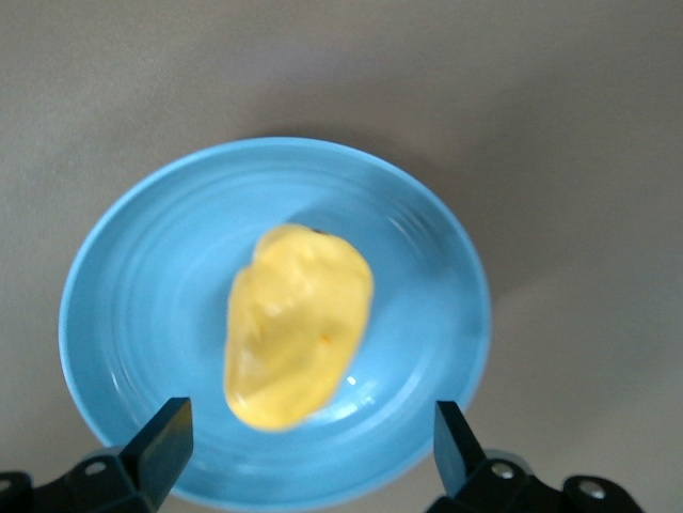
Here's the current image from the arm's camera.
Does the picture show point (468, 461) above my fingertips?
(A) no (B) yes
(A)
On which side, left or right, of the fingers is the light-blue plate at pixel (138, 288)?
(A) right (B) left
(B)
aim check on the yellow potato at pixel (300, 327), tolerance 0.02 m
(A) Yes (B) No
(B)
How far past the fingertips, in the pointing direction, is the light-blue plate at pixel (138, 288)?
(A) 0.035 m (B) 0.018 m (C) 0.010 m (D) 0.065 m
(A)
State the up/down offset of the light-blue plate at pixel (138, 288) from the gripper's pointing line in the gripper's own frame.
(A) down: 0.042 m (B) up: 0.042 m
(B)
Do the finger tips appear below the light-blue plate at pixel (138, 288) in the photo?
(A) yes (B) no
(A)
